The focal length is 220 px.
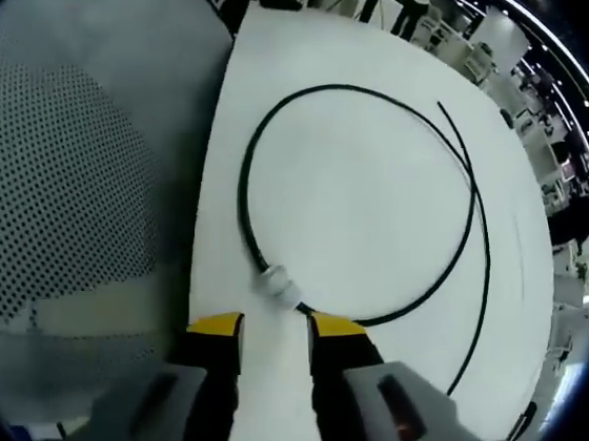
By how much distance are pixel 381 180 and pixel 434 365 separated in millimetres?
208

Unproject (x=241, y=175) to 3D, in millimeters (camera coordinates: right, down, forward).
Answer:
(-42, -36, 172)

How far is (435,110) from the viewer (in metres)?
0.300

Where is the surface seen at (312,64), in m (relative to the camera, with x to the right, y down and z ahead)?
(0.030, -0.216, 0.252)

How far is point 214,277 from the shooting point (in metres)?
0.144

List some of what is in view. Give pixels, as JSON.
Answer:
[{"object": "mesh chair", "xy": [58, 174]}, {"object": "small white cable gland", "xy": [277, 285]}]

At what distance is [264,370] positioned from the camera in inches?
5.17

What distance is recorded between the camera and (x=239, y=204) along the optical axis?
0.166m

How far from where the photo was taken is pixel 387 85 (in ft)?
0.920

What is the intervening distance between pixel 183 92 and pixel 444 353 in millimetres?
388

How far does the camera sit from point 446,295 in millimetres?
187

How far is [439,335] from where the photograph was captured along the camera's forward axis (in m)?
0.171

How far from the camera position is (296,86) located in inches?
8.90

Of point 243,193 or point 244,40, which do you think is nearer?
point 243,193

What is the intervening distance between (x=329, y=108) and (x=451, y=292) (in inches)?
9.69

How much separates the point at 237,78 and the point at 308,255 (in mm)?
210

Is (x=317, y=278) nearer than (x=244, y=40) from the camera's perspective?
Yes

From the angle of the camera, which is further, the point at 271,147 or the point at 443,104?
the point at 443,104
